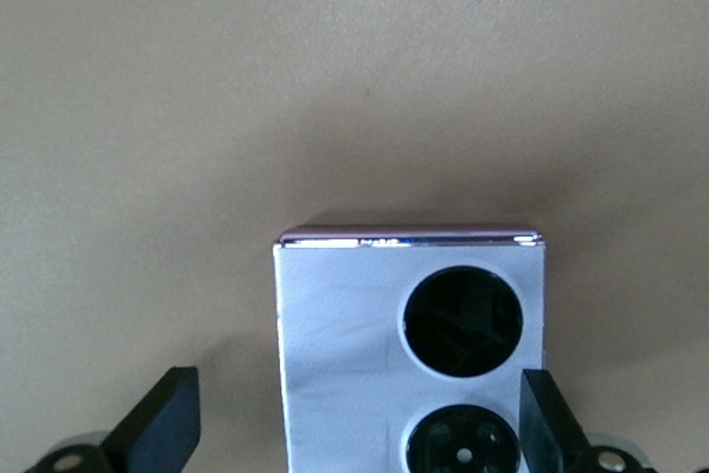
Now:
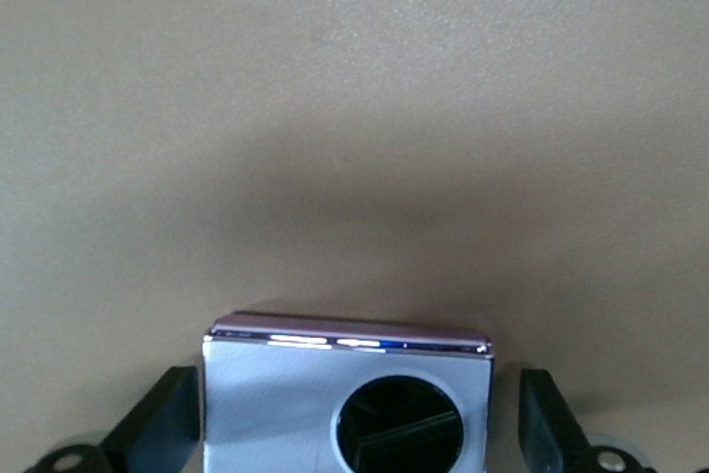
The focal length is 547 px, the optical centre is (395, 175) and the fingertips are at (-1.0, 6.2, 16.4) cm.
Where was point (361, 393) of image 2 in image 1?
[425, 286]
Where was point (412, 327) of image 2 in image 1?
[466, 225]
